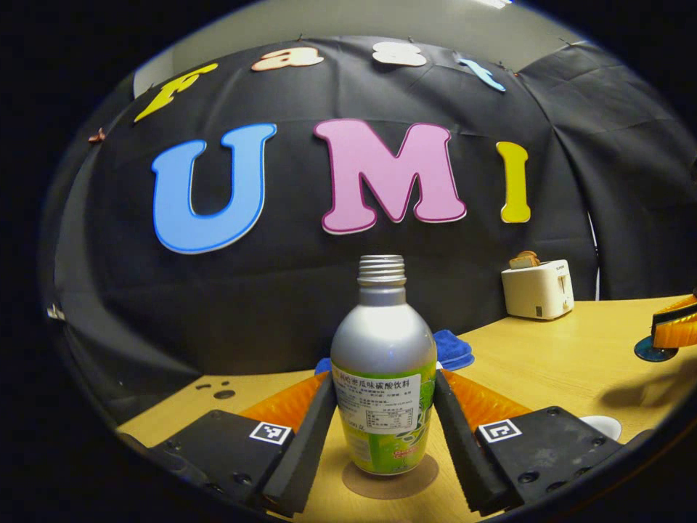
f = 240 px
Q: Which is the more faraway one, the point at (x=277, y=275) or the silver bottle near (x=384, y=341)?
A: the point at (x=277, y=275)
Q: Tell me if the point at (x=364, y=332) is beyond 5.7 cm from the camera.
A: yes
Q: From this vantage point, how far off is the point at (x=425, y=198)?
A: 51.2 cm
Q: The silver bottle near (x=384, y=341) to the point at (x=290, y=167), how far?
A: 46.4 cm
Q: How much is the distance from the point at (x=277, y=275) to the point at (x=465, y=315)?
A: 49.7 cm
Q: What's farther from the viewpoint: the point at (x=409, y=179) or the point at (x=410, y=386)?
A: the point at (x=409, y=179)
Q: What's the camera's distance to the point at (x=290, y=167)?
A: 45.1 cm
